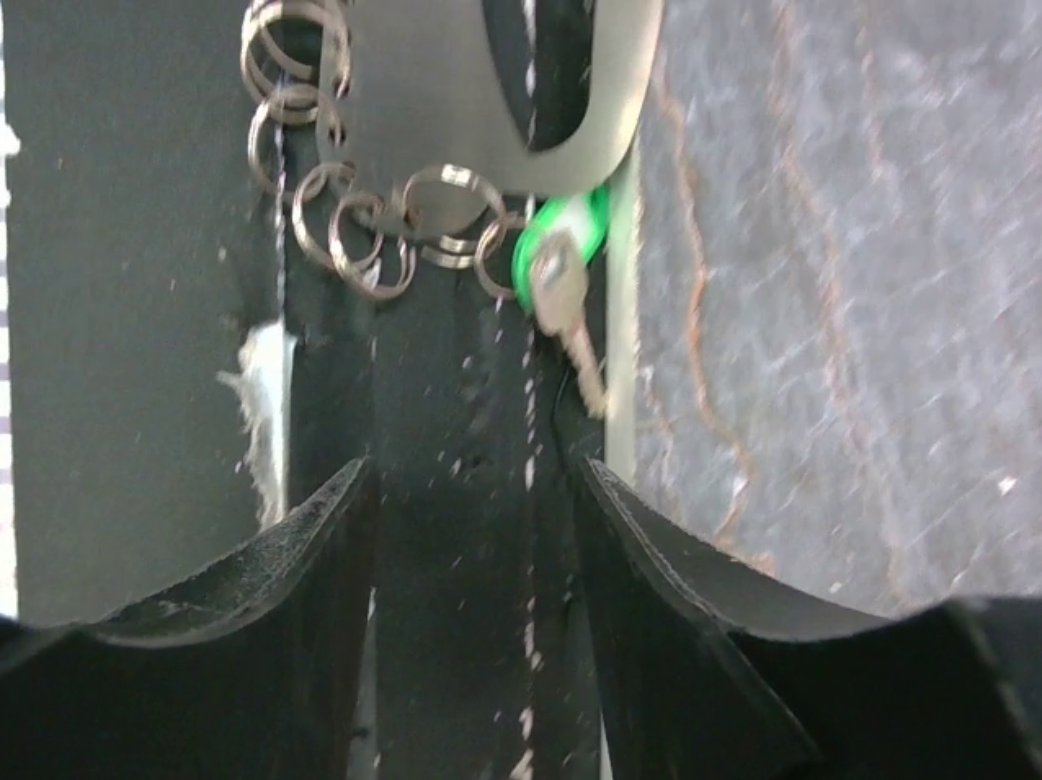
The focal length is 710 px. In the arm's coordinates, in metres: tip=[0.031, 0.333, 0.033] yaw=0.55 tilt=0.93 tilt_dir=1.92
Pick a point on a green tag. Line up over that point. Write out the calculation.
Green tag: at (572, 212)
Spot straight below the gripper: (455, 468)
Offset right in the picture ≈ 0.030 m
Offset up in the picture ≈ 0.062 m
Picture right, in the arm's axes = (cos(yaw), sin(yaw)) = (cos(0.55), sin(0.55)) = (0.853, 0.523)
Picture up, in the arm's axes = (-sin(yaw), cos(yaw)) = (-0.523, 0.853)
Move = offset right · picture right + offset up · picture up = 0.030 · (0.853, 0.523) + 0.062 · (-0.523, 0.853) = (-0.007, 0.069) m
New position = tip + move = (0.031, 0.333) + (-0.007, 0.069) = (0.024, 0.402) m
Distance to move = √((-0.007)² + 0.069²) = 0.069 m
Already lined up (within 0.02 m)? 0.069 ≥ 0.02, so no
